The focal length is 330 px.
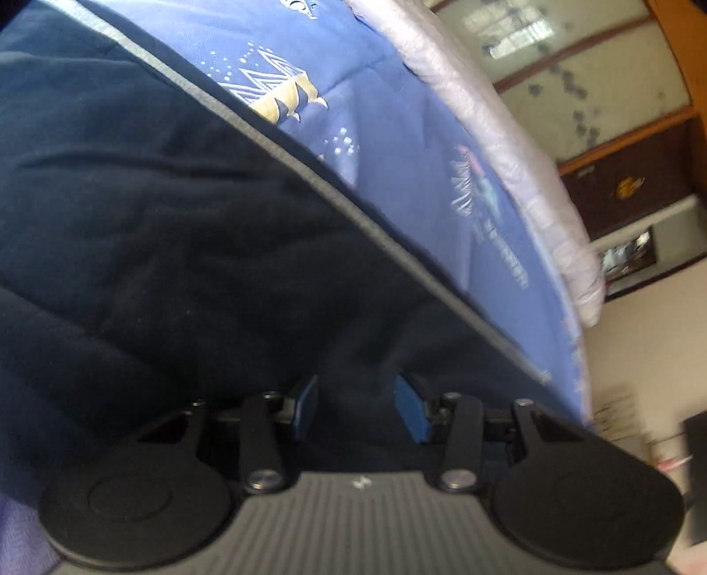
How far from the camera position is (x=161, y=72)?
0.395ft

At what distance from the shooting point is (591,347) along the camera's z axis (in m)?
1.761

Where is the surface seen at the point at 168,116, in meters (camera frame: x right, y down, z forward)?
(-0.096, -0.093, 0.123)

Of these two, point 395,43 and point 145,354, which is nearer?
point 145,354

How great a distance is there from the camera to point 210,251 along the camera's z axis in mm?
133

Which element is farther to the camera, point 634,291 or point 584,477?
point 634,291

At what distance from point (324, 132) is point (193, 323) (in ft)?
0.654

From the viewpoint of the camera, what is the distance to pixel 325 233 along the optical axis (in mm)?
189

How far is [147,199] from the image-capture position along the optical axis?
11.1 centimetres

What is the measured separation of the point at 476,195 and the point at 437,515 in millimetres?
549

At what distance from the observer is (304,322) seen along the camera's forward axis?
0.166 m

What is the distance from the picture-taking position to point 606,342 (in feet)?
5.548

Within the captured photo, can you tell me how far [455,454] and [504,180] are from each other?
0.815 meters

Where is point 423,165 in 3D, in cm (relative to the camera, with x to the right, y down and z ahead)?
(7.8, -17.4, 38.2)

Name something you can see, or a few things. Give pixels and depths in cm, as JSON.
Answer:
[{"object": "blue printed bedsheet", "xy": [398, 146], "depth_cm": 34.9}]

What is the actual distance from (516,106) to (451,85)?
1475 mm

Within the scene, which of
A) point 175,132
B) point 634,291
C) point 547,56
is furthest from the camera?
point 634,291

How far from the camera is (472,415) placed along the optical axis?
0.085 metres
